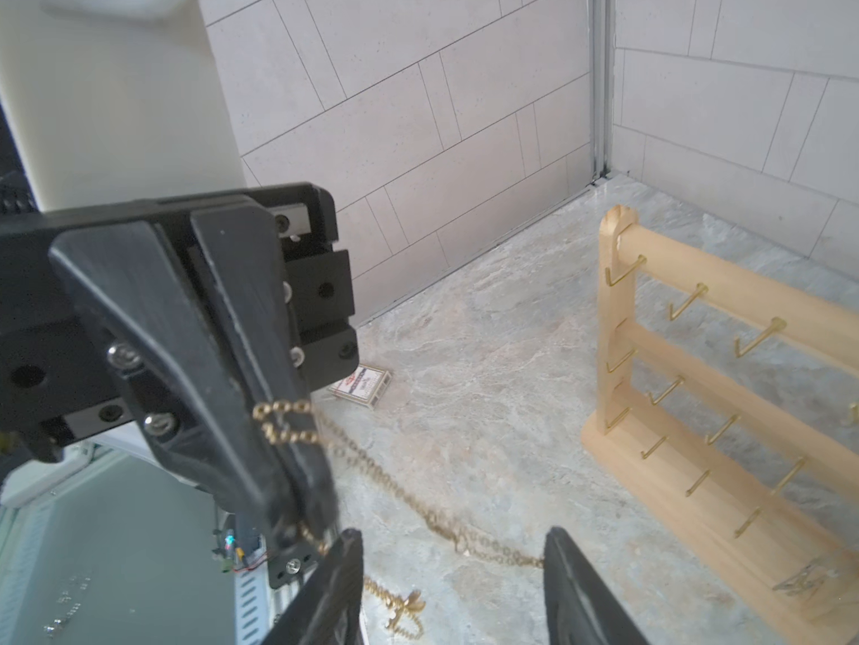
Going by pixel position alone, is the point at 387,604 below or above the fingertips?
In the image, the point at 387,604 is below the fingertips.
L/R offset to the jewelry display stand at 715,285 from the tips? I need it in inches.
It's 6.0 inches right.
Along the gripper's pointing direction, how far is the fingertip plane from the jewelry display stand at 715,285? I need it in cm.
It's 14.5 centimeters.
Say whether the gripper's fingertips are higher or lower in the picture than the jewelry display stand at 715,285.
In the picture, the gripper's fingertips appear lower than the jewelry display stand at 715,285.
